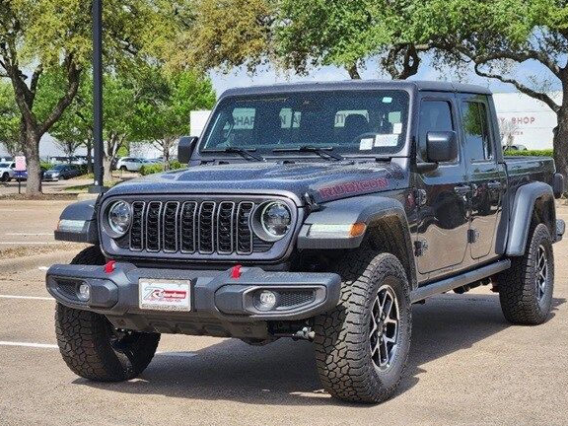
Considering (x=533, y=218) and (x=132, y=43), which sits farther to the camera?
(x=132, y=43)

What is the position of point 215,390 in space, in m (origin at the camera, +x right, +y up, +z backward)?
(-0.43, -1.10, -6.90)

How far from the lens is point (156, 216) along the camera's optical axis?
6532 mm

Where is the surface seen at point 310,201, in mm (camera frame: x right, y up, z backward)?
(147, 64, -6221)

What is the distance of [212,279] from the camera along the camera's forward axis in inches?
242

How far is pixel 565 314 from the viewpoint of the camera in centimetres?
1014

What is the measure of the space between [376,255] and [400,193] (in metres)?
0.83

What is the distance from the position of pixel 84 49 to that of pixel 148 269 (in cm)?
3097

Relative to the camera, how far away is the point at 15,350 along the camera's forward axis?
8.41 m

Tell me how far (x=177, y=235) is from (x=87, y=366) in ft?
3.89

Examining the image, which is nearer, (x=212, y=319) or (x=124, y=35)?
(x=212, y=319)

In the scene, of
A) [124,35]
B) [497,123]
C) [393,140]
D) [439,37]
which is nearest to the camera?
[393,140]

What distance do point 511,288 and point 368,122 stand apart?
2483 mm

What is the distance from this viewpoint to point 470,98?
895cm

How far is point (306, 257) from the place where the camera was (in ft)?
21.5

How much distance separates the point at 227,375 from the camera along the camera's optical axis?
742cm

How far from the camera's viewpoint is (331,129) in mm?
7719

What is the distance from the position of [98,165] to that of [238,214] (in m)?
13.8

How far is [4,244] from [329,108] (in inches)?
453

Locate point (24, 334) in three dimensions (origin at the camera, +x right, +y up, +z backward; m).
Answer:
(-2.15, -1.01, -9.18)

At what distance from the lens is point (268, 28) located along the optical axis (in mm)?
34805

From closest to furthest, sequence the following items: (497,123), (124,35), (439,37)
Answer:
(497,123)
(439,37)
(124,35)

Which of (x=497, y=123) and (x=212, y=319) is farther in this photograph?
(x=497, y=123)
